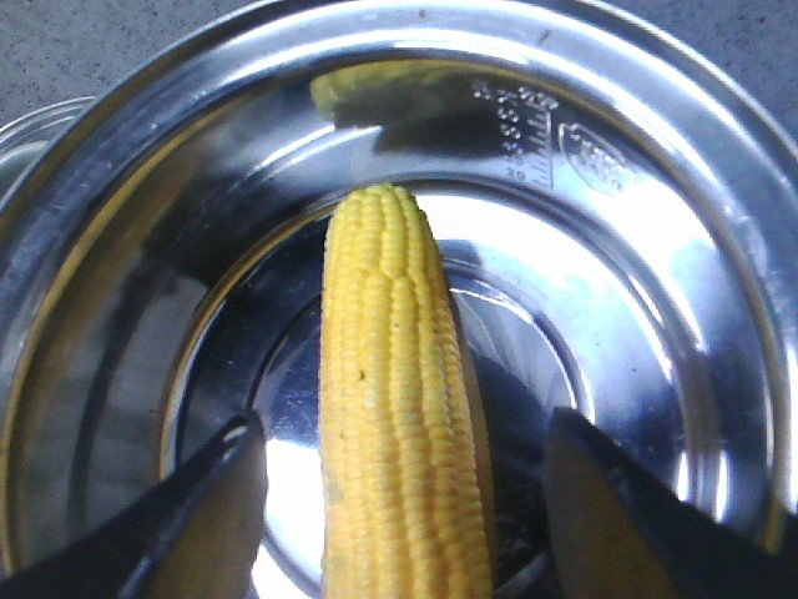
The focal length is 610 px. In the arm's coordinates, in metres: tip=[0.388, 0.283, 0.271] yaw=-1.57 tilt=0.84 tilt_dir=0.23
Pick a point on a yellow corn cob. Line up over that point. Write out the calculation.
Yellow corn cob: at (392, 411)
Where the gripper would land: (451, 484)
Gap right in the image ≈ -0.014 m
Gap up in the image ≈ 0.019 m
Image right, in the arm's axes = (cos(yaw), sin(yaw)) = (cos(-1.57), sin(-1.57)) = (0.001, -1.000)
Image up, in the arm's axes = (-sin(yaw), cos(yaw)) = (1.000, 0.001)
Move = gap right * image right + gap up * image up = -0.014 * (0.001, -1.000) + 0.019 * (1.000, 0.001) = (0.019, 0.014) m
Target = tip + move = (0.388, 0.283) + (0.019, 0.014) = (0.407, 0.297) m
Distance to move = sqrt(0.019^2 + 0.014^2) = 0.024 m
Already lined up (within 0.02 m)? 0.024 >= 0.02, so no
